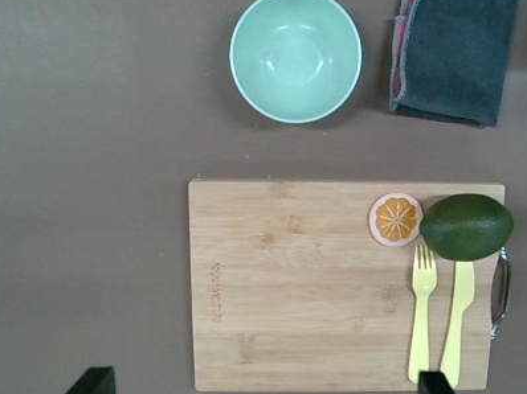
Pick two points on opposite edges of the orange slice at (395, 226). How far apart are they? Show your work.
Physical size ≈ 5.5 cm
Opposite edges: (395, 193), (395, 245)
Size in pixels = 245 - 193 = 52 px
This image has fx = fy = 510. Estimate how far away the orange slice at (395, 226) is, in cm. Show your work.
Depth = focal length × physical size / size in pixels = 510 × 5.5 / 52 = 53.9 cm
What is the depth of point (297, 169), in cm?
54.2
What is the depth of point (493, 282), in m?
0.56
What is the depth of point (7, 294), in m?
0.56
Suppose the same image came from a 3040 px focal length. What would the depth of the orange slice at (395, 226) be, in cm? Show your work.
Depth = focal length × physical size / size in pixels = 3040 × 5.5 / 52 = 321.5 cm
